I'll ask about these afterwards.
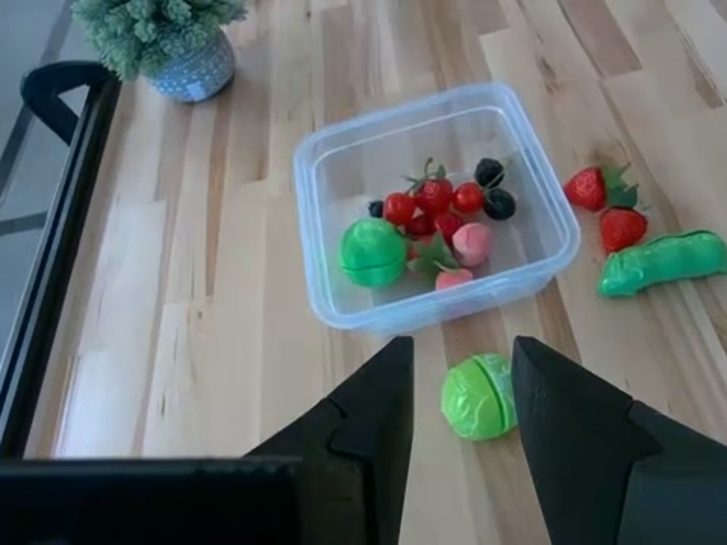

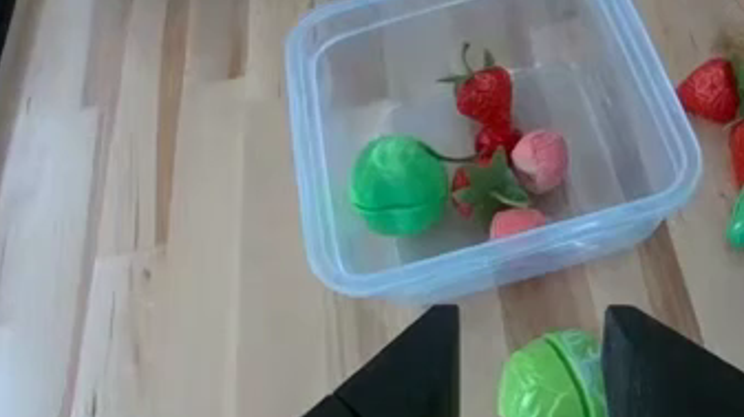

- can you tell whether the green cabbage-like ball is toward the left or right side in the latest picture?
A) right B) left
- A
